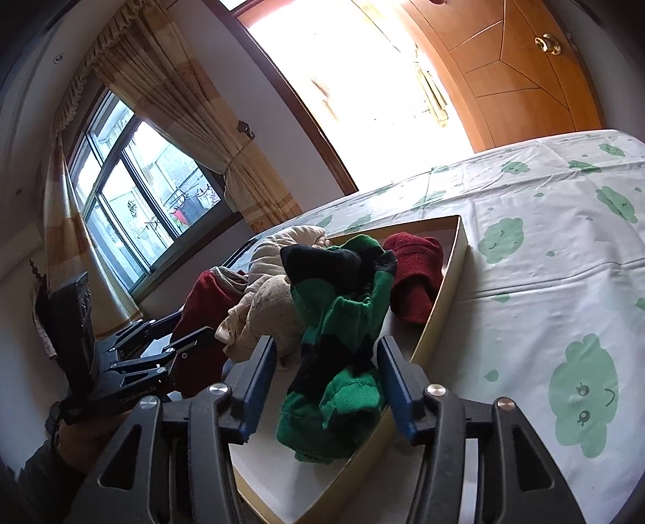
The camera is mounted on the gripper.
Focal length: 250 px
<question>Quick one: depth of the spot at pixel (343, 211)? Measure in mm.</question>
<answer>519</answer>
<question>Find a small red roll. Give the pixel, then the depth in mm.</question>
<answer>(415, 274), 161 millimeters</answer>
